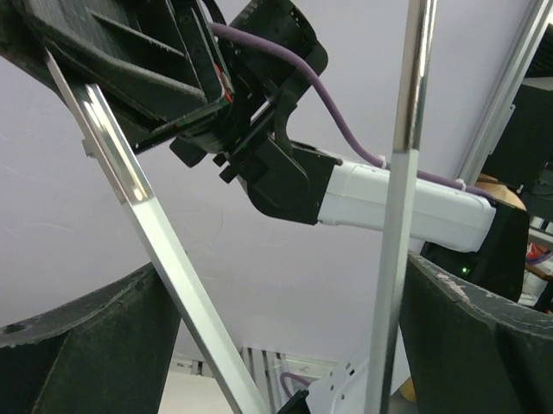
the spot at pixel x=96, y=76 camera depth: 12 cm
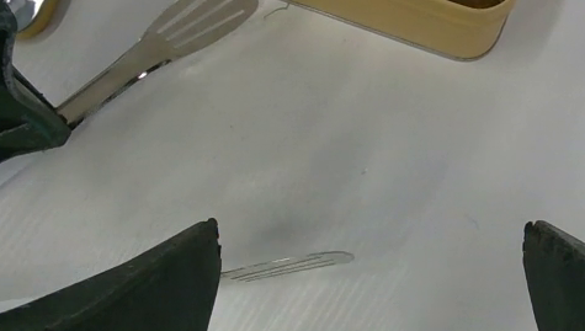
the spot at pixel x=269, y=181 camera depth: 29 cm
